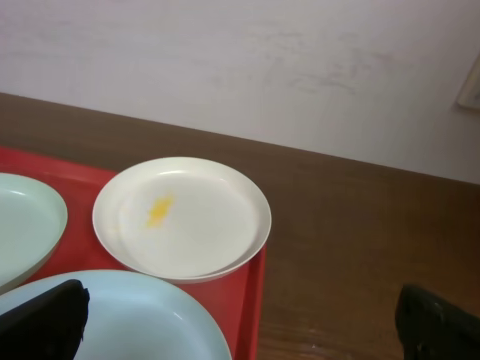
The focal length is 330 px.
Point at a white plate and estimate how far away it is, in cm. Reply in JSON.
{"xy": [181, 216], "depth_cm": 36.6}
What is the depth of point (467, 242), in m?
0.444
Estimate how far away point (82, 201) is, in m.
0.375
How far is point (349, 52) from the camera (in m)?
0.535
